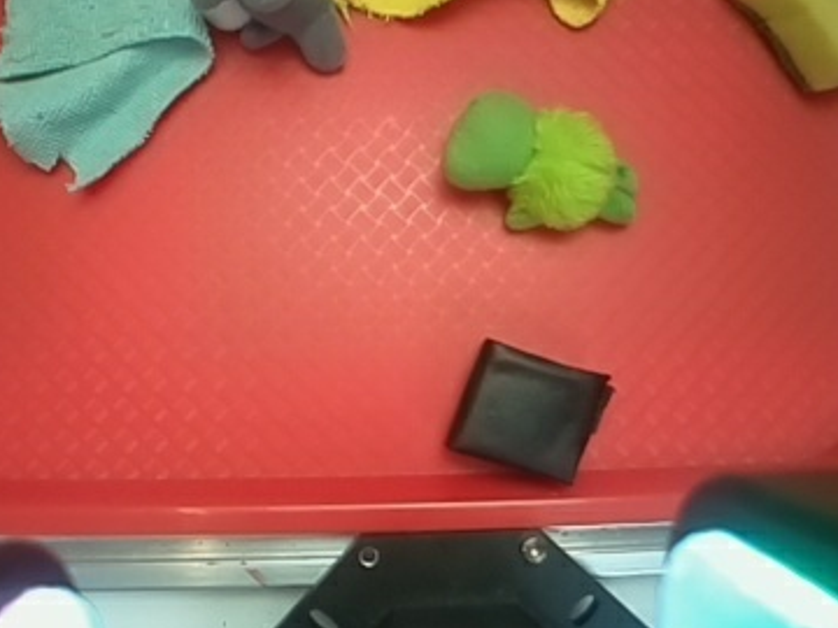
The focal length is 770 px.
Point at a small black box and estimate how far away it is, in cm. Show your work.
Pixel: (529, 412)
Endpoints: (463, 392), (592, 433)
Span in pixels = sqrt((592 - 463)**2 + (433 - 392)**2) = 135 px
Physical span ~ 4.8 cm
Depth = focal length * physical span / span in pixels = 770 * 4.8 / 135 = 27.4 cm
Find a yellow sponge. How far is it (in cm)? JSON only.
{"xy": [808, 10], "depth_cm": 27.7}
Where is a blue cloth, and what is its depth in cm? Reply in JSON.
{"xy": [87, 29], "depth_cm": 29.8}
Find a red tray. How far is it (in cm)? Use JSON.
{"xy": [387, 450], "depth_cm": 28.8}
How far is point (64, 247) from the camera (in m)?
0.296
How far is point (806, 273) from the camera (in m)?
0.297
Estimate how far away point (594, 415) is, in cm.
27.2
